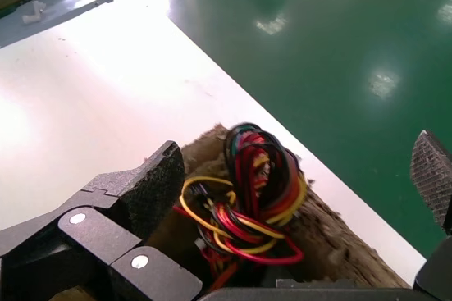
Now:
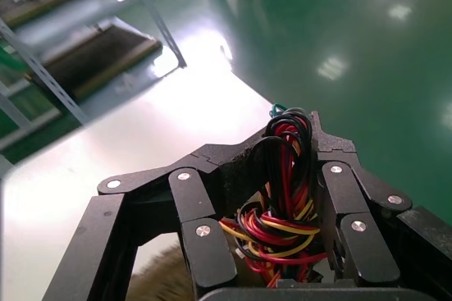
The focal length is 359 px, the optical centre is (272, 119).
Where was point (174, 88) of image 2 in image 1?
[96, 25]
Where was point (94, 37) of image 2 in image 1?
out of view
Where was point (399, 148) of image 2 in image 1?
[328, 110]
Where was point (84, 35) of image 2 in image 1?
out of view
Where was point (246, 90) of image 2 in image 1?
[179, 37]
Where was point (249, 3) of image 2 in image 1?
out of view
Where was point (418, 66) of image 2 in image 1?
[355, 31]
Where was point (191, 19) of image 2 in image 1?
out of view
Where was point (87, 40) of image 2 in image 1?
out of view
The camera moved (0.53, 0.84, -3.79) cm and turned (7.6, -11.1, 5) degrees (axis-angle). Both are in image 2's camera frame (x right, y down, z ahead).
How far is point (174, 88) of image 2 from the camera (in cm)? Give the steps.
Same point in image 1: (96, 25)
Lens distortion: small
Without the rotation = (96, 25) rotated by (-7.6, 11.1, -5) degrees = (174, 91)
Parallax in y = 91 - 88 = 3 px, too small to triangulate
Depth by eye ≈ 93.9 cm
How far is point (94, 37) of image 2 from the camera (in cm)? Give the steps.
Same point in image 1: out of view, so can't triangulate
Depth by eye ≈ 193.4 cm
